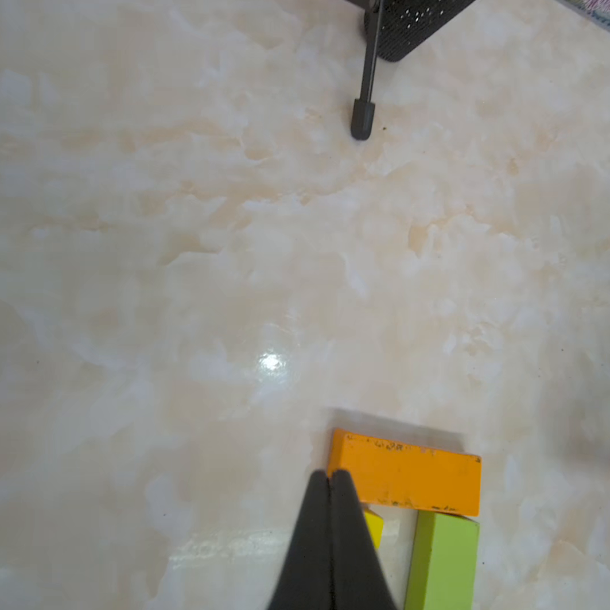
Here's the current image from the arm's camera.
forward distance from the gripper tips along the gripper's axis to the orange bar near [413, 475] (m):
0.070
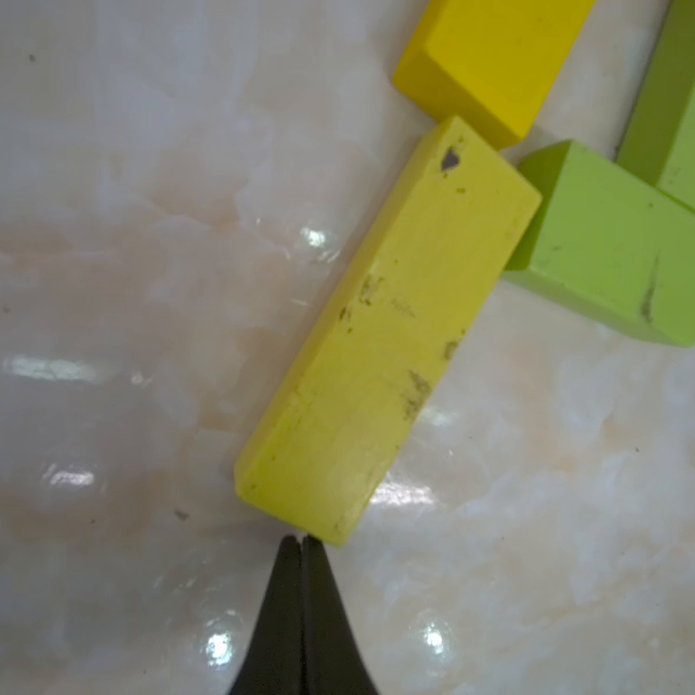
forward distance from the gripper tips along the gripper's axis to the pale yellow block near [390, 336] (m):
0.013
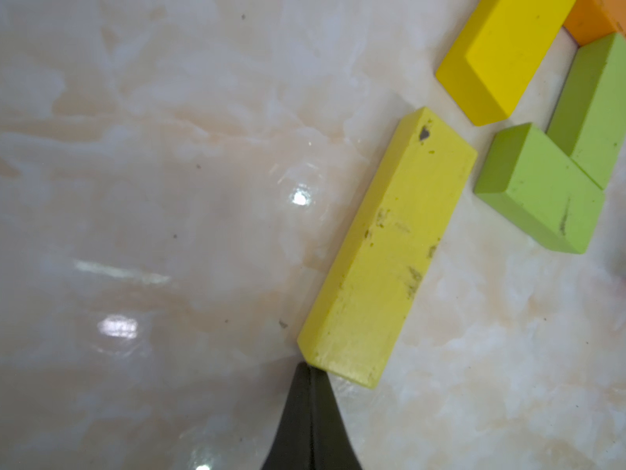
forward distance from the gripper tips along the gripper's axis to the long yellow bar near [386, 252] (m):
0.012
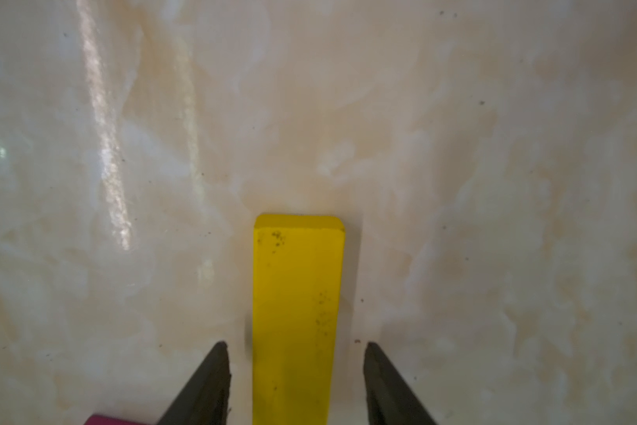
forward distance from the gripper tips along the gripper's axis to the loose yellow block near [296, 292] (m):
0.007
